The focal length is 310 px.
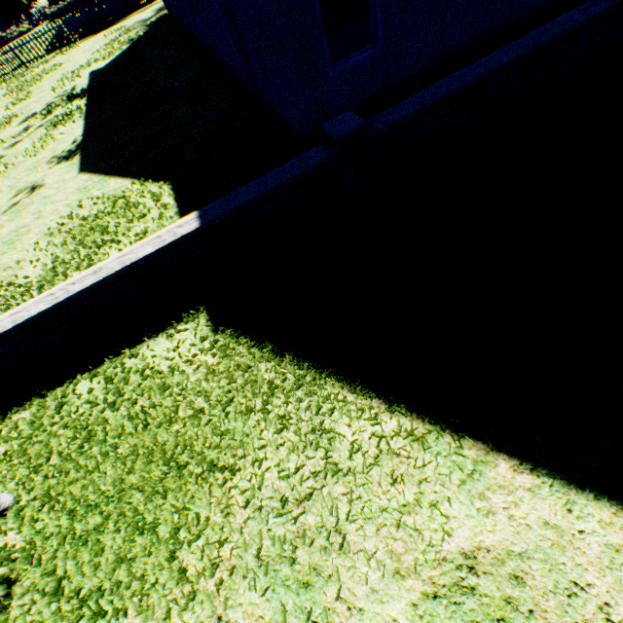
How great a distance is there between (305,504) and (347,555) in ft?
1.58

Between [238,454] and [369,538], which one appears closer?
[369,538]

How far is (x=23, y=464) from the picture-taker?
364cm

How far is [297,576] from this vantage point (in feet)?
7.93

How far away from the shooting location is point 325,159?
4.05 m

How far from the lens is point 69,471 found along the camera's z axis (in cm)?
345

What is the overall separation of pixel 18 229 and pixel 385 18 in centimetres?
897

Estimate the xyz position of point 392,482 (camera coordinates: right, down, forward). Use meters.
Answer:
(0.66, 1.39, 2.53)

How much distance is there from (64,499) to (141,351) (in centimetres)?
171

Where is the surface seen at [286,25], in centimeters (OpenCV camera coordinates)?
(-37, -421, 459)

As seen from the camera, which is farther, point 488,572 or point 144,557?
point 144,557

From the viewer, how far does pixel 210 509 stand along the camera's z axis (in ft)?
9.29

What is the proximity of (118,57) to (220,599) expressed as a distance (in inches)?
834

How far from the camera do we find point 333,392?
3.08m

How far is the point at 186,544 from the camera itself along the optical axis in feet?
8.89

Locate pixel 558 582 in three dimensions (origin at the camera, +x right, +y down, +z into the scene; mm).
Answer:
(1606, 1764, 2027)

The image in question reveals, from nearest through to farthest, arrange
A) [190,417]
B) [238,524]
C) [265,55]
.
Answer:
1. [238,524]
2. [190,417]
3. [265,55]

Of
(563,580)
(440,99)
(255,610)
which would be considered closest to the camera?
(563,580)

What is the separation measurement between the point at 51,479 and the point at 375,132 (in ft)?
18.5

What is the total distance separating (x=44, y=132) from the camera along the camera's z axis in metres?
11.4

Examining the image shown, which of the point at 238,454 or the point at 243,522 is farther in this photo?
the point at 238,454

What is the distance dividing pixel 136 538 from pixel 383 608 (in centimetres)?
217

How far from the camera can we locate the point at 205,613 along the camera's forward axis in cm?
245
